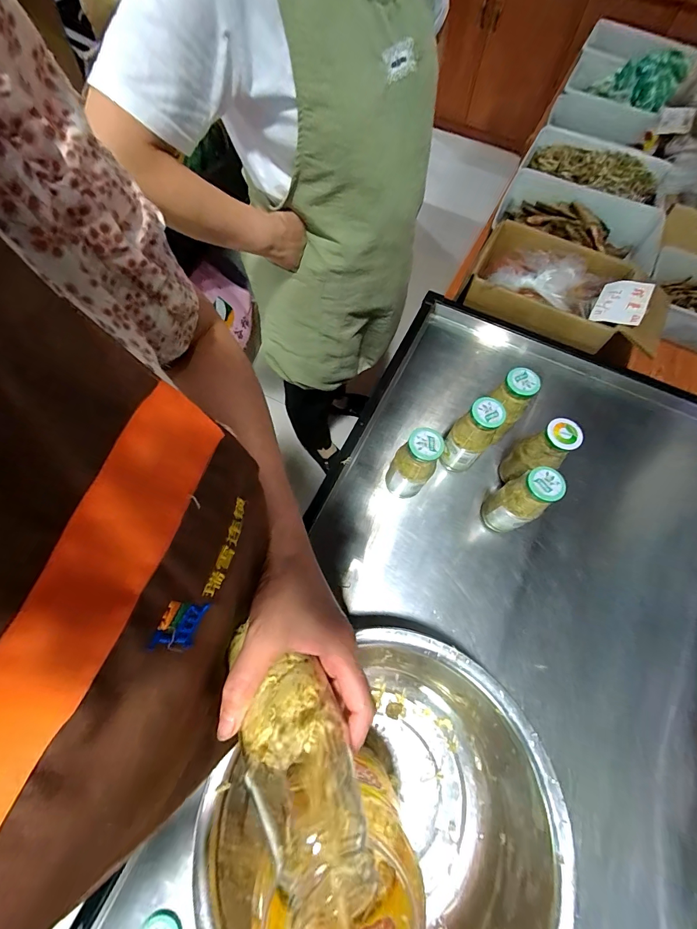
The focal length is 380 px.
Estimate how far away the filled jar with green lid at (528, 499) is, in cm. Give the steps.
Opposite edges: (481, 521), (564, 478)
Physical size ≈ 14.1 cm
Apparent size = sqrt((564 - 481)^2 + (521 - 478)^2) = 93 px
Depth = focal length * physical size / apparent size = 380 * 14.1 / 93 = 57.6 cm
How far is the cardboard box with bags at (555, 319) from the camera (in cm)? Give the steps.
Opposite edges: (477, 260), (662, 328)
Physical size ≈ 40.7 cm
Apparent size = sqrt((662 - 477)^2 + (328 - 260)^2) = 197 px
Depth = focal length * physical size / apparent size = 380 * 40.7 / 197 = 78.5 cm
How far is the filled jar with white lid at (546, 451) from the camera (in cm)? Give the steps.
Opposite edges: (498, 479), (582, 429)
Physical size ≈ 15.5 cm
Apparent size = sqrt((582 - 498)^2 + (479 - 429)^2) = 98 px
Depth = focal length * physical size / apparent size = 380 * 15.5 / 98 = 60.1 cm
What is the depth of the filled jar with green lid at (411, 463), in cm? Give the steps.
Opposite edges: (432, 429), (396, 496)
Physical size ≈ 12.0 cm
Apparent size = sqrt((432 - 396)^2 + (496 - 429)^2) = 76 px
Depth = focal length * physical size / apparent size = 380 * 12.0 / 76 = 60.0 cm
